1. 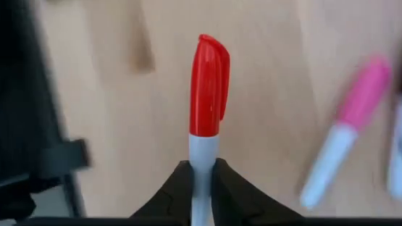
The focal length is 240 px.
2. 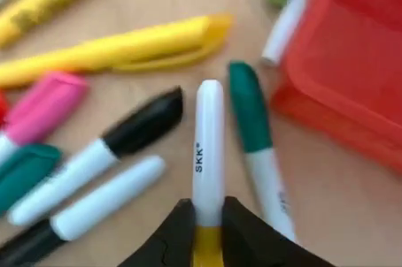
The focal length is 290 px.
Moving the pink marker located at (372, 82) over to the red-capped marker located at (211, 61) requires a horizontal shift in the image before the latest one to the left.
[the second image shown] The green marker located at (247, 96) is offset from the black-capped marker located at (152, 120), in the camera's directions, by 0.039 meters right, 0.010 meters up and 0.002 meters forward.
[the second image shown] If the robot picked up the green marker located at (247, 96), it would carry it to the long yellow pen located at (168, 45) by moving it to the left in the frame.
